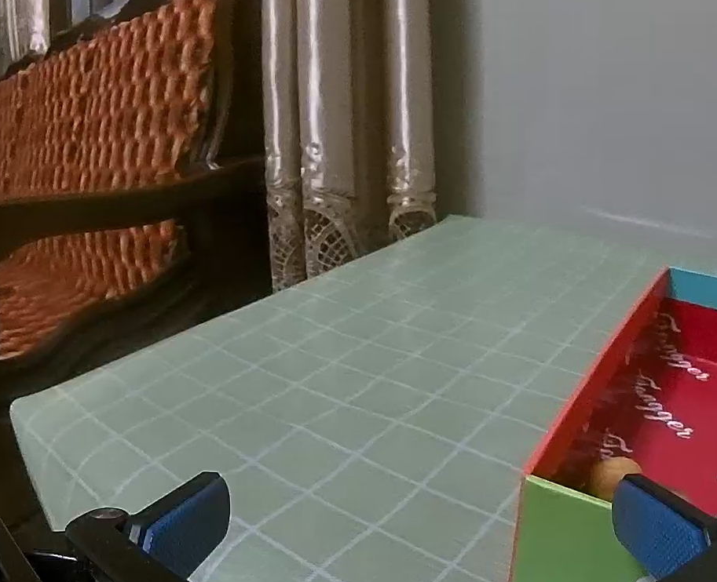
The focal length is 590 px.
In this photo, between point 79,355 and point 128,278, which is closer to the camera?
point 79,355

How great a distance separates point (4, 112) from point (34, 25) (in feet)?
0.940

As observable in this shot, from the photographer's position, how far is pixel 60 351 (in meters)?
0.660

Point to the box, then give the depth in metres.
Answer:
[569, 549], 0.158 metres

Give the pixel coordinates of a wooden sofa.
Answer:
(55,235)

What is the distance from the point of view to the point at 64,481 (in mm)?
270

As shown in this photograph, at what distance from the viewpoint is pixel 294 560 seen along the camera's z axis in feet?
0.674

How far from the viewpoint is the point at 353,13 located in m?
0.646

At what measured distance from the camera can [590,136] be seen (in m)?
0.614

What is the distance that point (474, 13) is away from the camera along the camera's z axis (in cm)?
66.4

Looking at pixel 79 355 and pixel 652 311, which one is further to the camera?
pixel 79 355

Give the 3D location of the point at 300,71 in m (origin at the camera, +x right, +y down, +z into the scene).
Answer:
(-0.072, -0.259, 0.660)

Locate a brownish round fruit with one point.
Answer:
(612, 472)

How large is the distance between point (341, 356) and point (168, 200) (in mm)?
420

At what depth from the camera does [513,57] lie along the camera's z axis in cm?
64.9

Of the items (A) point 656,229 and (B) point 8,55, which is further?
(B) point 8,55

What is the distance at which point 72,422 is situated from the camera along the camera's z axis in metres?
0.304

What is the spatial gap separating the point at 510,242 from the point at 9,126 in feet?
4.939

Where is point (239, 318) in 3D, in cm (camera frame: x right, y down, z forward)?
(-8.8, 2.0, 42.9)

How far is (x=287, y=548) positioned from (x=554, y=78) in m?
0.593
